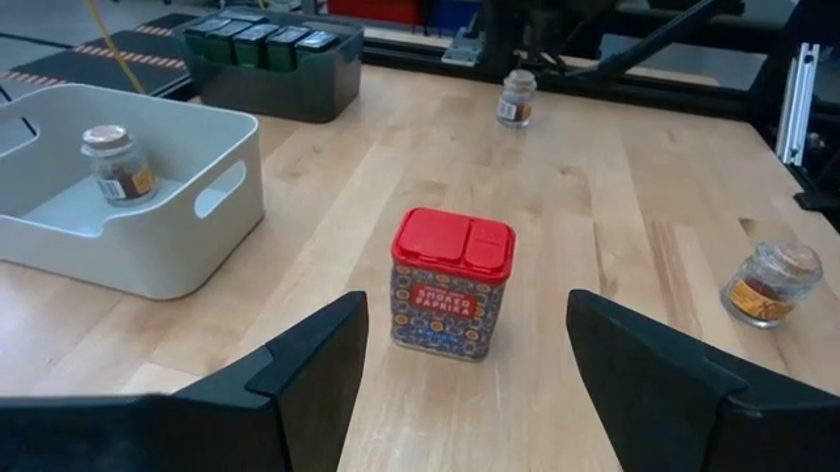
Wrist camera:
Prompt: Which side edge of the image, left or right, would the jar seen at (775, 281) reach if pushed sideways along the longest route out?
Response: left

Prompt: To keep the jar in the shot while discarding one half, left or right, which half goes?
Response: left

